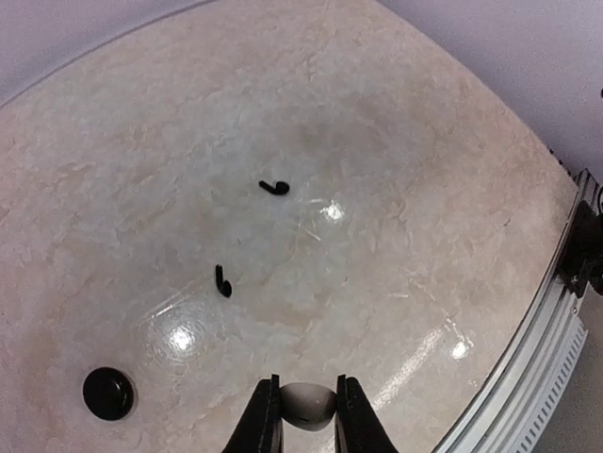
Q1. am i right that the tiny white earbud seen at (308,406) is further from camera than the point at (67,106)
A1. no

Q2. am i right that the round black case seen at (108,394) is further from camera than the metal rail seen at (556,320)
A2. no

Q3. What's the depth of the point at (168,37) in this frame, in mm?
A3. 438 millimetres

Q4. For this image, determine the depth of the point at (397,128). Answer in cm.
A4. 43.1 centimetres

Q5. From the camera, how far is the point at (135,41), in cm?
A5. 42.5 centimetres

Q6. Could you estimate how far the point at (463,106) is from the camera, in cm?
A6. 48.9 centimetres

